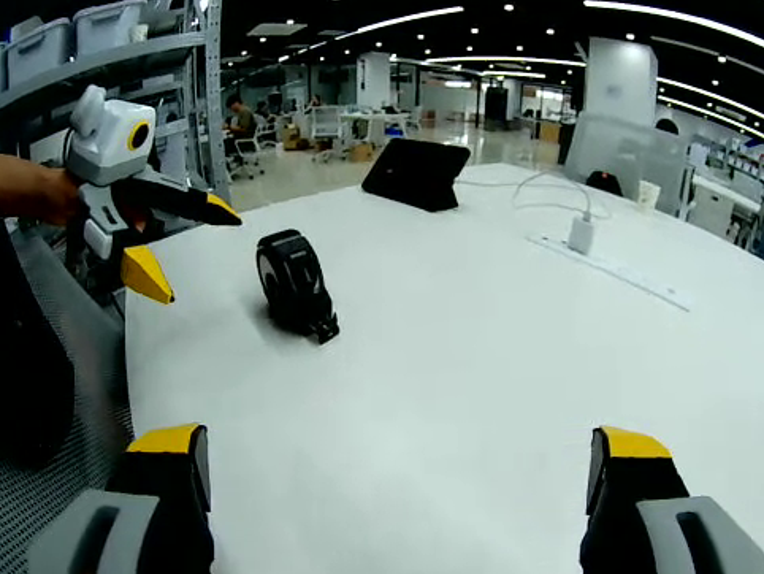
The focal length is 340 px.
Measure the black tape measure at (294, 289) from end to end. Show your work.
Physical size ≈ 10.0 cm
Opposite edges: (276, 233), (309, 332)
Apparent size = √((309 − 276)² + (332 − 233)²) = 104 px
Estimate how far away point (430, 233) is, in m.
0.522
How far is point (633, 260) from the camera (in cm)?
46.6
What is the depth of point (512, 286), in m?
0.392
